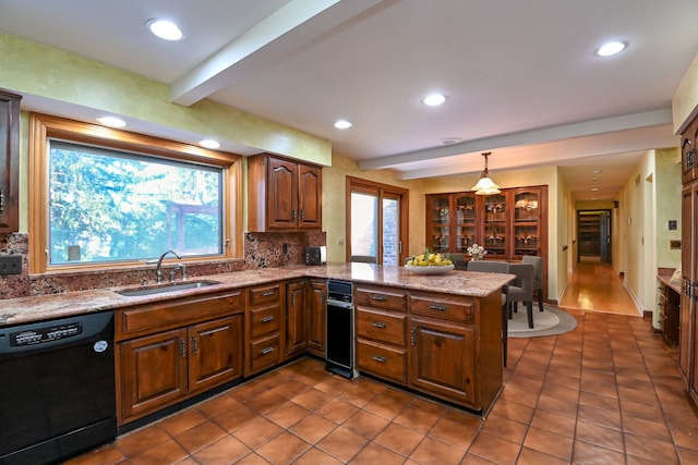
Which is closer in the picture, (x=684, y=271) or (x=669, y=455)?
(x=669, y=455)

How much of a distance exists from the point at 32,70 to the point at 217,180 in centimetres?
163

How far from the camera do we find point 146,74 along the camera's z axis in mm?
2287

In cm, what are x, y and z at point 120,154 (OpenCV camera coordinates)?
(-187, -64, 269)

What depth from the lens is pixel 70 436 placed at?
1804 mm

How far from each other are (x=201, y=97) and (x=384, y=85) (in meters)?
1.34

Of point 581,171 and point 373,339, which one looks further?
point 581,171

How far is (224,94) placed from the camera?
8.57ft

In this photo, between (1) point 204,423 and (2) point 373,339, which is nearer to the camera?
(1) point 204,423

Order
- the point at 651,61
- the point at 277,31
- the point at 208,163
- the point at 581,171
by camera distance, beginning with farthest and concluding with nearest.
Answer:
the point at 581,171 → the point at 208,163 → the point at 651,61 → the point at 277,31

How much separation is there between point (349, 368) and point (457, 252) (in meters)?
4.24

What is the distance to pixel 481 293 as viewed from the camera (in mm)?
2090

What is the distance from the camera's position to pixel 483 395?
2.16m

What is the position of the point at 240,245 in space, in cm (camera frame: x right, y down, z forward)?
(-113, 14, 342)

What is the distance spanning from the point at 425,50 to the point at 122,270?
267 centimetres

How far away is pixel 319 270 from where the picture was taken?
3340 mm

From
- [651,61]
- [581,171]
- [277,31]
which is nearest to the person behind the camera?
[277,31]

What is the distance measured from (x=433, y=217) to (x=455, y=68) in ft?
15.2

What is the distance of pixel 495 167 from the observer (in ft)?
16.8

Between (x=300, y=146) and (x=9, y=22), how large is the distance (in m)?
2.24

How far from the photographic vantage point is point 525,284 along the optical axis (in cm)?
412

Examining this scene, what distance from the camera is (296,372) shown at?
288cm

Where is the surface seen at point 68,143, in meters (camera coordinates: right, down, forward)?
(-2.06, -0.66, 2.41)
